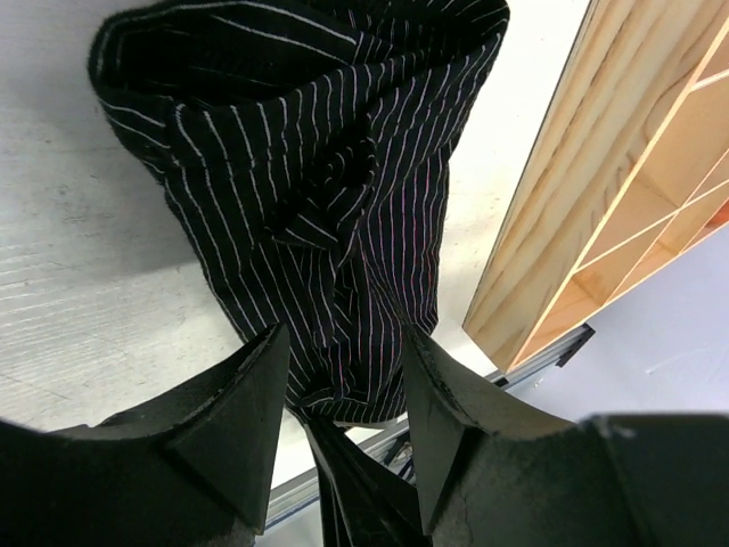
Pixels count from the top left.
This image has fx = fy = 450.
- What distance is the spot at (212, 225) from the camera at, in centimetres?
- Approximately 13.1 centimetres
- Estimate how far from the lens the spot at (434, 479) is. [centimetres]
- Approximately 8.4 centimetres
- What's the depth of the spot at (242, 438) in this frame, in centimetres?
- Approximately 9.0 centimetres
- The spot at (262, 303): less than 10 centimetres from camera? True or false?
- False
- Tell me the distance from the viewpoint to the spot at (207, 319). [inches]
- Approximately 6.9 inches
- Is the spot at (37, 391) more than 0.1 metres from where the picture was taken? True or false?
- True
